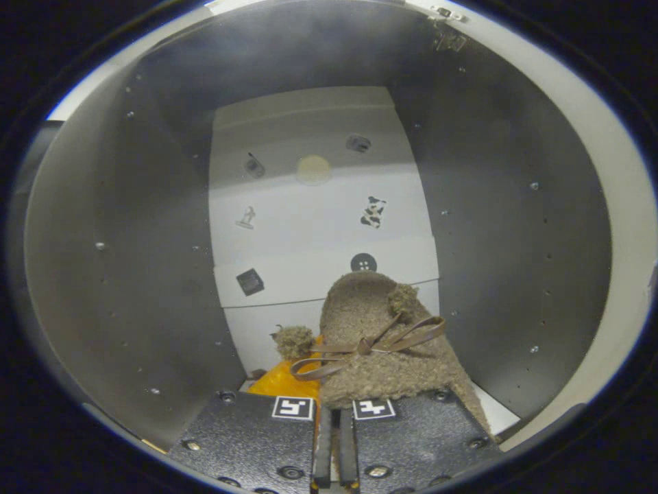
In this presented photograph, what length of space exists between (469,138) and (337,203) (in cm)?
20.9

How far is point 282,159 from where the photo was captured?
33.1 centimetres

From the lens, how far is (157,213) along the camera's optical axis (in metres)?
0.198

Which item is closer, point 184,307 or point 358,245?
point 184,307

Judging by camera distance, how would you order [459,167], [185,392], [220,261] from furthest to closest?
1. [220,261]
2. [459,167]
3. [185,392]

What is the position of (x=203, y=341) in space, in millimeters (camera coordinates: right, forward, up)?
(-162, 231, -136)

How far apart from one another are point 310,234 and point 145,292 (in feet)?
0.755

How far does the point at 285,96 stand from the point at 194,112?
18.2cm

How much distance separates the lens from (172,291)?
0.667 ft

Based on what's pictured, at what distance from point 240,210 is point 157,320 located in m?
0.216

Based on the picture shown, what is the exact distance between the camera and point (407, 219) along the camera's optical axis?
1.062 feet

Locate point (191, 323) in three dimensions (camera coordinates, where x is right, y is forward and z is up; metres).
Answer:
(-0.167, 0.221, -0.104)

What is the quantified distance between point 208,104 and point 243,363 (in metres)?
0.548

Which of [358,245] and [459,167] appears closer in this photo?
[459,167]

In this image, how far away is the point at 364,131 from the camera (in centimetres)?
34.0

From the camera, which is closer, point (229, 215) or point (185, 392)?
point (185, 392)

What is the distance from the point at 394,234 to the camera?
0.320 m

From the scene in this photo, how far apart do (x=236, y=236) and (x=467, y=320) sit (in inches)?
13.65

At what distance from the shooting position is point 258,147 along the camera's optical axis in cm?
33.2

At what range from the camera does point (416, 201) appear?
32.7 cm

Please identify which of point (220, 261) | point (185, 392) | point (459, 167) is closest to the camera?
point (185, 392)

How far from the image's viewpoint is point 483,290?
0.659 feet

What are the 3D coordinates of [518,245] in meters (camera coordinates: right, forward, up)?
(0.163, 0.142, 0.003)
